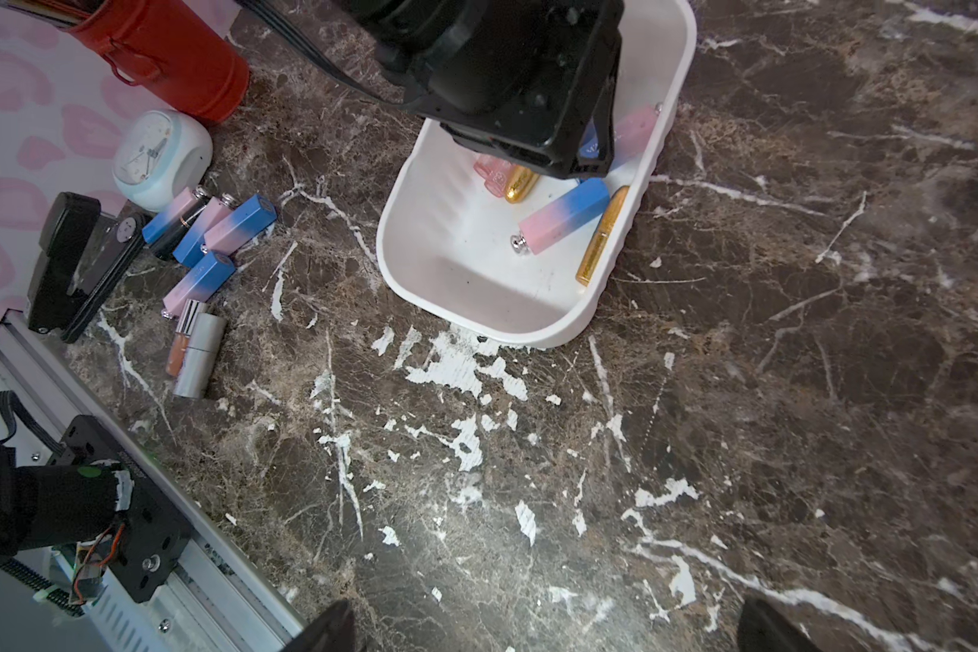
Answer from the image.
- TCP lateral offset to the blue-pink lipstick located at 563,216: Right: 12 mm.
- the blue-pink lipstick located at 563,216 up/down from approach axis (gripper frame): Up: 43 mm.
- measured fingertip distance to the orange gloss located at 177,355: 445 mm.
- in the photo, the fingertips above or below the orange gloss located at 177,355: Below.
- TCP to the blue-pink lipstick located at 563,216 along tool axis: 247 mm.
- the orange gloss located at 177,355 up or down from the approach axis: Down.
